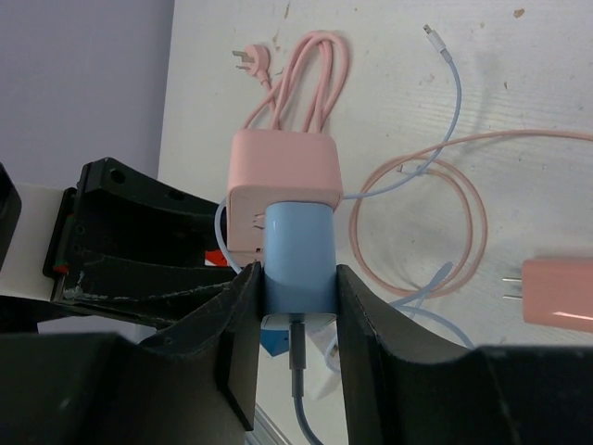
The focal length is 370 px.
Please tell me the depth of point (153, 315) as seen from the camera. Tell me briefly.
About 0.188 m from the camera.

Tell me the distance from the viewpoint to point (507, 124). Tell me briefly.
0.257 m.

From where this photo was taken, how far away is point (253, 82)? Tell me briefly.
Around 0.463 m.

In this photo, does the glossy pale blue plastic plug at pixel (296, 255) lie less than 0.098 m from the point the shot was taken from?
No.

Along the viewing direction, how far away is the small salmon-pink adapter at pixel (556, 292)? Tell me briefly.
0.220 m, roughly.

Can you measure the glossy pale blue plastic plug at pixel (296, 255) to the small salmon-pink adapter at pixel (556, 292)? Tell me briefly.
~0.183 m

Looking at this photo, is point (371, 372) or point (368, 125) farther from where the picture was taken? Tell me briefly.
Probably point (368, 125).

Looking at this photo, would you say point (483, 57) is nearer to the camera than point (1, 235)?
No.

